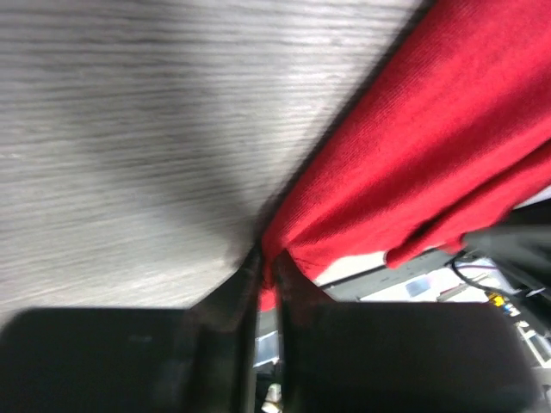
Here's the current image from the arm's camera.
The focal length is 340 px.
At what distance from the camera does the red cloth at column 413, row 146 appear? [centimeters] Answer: 11.4 centimeters
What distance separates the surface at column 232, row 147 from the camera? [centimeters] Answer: 8.6 centimeters
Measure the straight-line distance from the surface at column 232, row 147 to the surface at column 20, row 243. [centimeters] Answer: 6.0 centimeters
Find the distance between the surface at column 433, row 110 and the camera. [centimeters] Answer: 10.0 centimeters
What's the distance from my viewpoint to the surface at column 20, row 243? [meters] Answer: 0.085 meters
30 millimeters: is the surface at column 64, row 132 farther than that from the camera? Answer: yes
